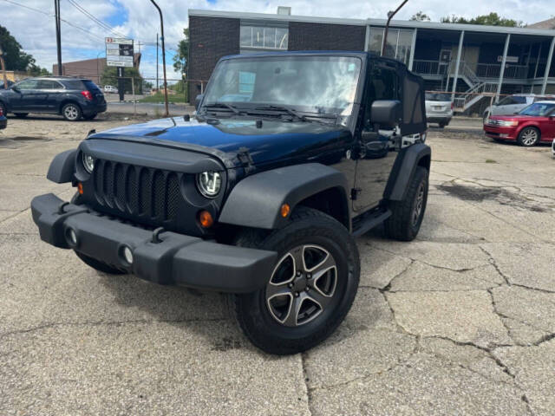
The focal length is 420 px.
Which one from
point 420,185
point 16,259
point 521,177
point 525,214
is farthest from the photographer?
point 521,177

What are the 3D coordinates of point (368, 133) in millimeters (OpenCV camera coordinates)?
(717, -593, 3361)

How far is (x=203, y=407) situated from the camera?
205 cm

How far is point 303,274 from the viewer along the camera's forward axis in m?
2.44

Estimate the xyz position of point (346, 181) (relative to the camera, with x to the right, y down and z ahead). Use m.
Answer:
(0.45, -0.17, 2.74)

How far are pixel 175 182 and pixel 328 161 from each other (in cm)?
108

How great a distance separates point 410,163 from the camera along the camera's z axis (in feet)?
13.4

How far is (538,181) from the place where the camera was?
332 inches

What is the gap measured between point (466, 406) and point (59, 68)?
104 ft

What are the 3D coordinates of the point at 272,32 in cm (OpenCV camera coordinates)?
(-35, -1274, 3083)

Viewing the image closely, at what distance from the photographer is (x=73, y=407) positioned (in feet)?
6.65

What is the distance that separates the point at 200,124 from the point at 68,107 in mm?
15775

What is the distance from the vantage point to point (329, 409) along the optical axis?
6.79 ft

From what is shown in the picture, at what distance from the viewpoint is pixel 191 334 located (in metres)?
2.66

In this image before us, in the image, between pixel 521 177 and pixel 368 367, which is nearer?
pixel 368 367

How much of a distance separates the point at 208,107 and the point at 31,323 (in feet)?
6.99

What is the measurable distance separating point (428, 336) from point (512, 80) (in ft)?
128

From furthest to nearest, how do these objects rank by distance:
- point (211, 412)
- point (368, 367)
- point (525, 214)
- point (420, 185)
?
point (525, 214), point (420, 185), point (368, 367), point (211, 412)

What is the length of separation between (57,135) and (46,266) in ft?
34.9

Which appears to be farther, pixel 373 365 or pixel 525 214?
pixel 525 214

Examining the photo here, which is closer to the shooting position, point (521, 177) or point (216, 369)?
point (216, 369)

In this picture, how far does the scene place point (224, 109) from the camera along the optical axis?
11.7 ft

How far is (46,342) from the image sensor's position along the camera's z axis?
8.33 feet
